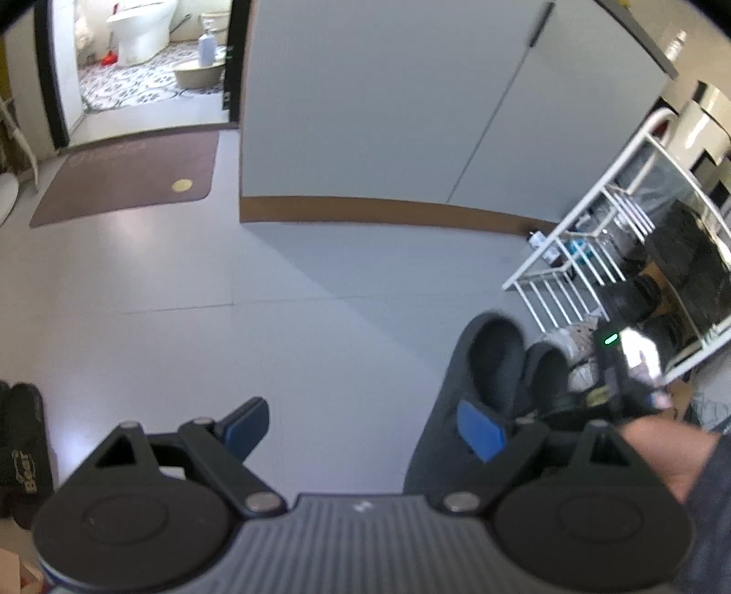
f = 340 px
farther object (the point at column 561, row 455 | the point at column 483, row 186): the point at column 483, row 186
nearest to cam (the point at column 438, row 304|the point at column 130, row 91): the point at column 438, row 304
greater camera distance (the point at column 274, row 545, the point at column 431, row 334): the point at column 431, row 334
